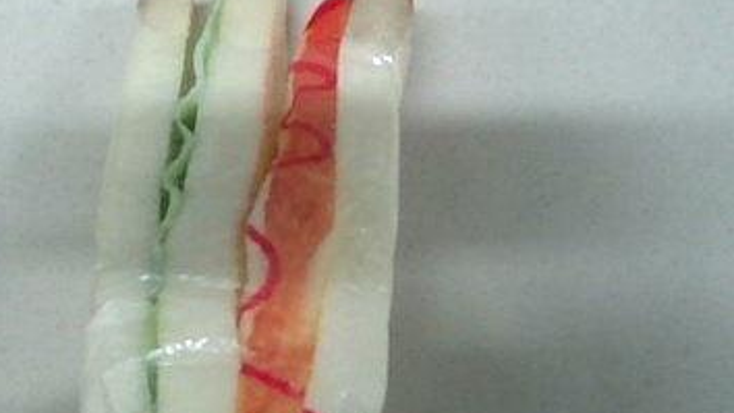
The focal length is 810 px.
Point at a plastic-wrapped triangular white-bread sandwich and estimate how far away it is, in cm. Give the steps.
Pixel: (239, 324)
Endpoints: (93, 314), (386, 338)
Size in the image = sqrt((386 - 93)^2 + (338 - 314)^2) = 294 px
True size ≈ 4.3 cm
Depth = focal length * true size / size in the image = 810 * 4.3 / 294 = 11.8 cm
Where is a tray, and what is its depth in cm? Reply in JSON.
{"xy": [672, 301], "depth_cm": 19.2}
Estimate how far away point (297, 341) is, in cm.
11.4
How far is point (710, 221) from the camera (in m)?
0.189
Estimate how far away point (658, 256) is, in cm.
19.0
